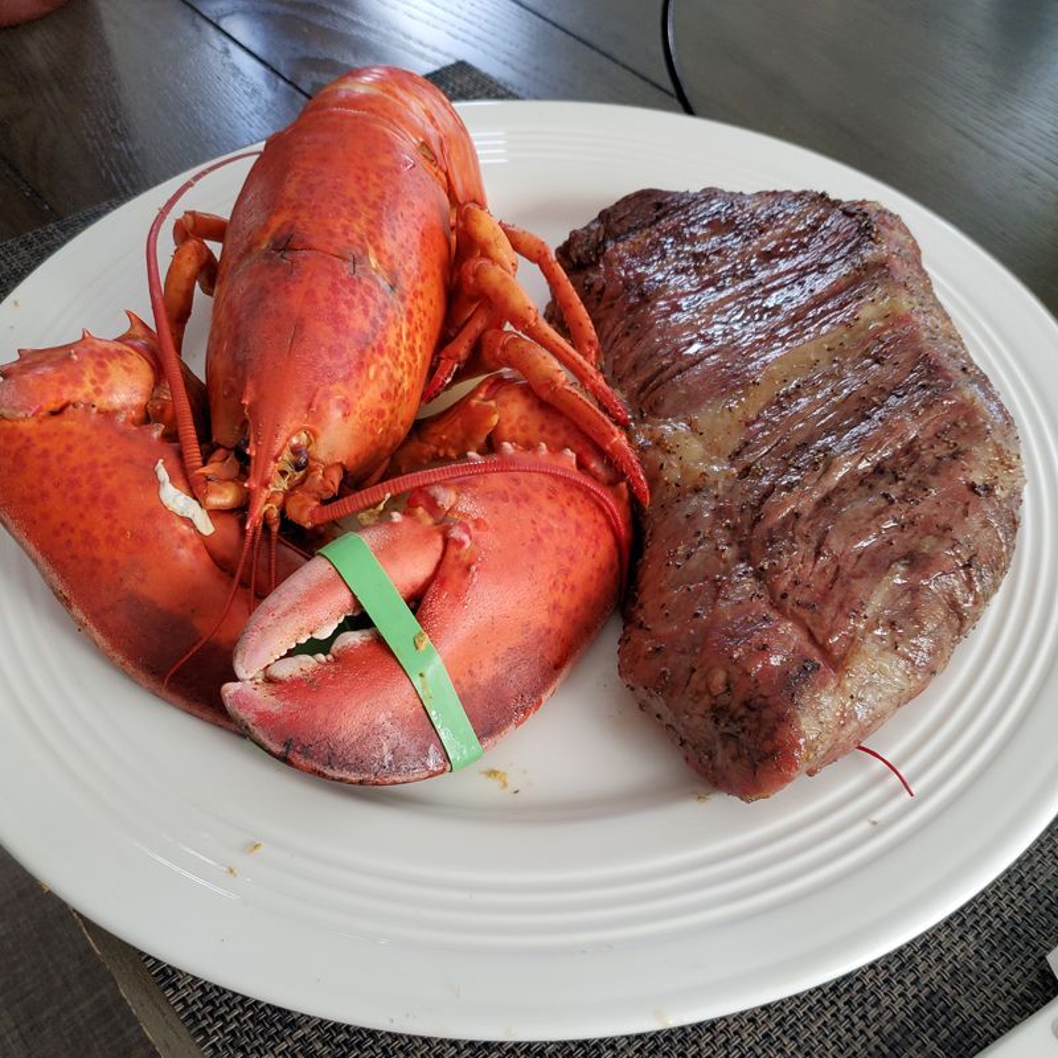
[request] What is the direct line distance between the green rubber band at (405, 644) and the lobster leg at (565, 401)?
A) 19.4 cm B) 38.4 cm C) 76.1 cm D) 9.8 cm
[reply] D
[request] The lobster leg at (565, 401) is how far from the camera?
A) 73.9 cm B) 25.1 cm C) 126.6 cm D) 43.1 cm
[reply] D
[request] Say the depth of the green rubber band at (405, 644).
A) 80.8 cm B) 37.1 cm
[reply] B
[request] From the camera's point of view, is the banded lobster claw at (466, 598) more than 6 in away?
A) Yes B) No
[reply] A
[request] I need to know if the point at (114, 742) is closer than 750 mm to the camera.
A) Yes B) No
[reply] A
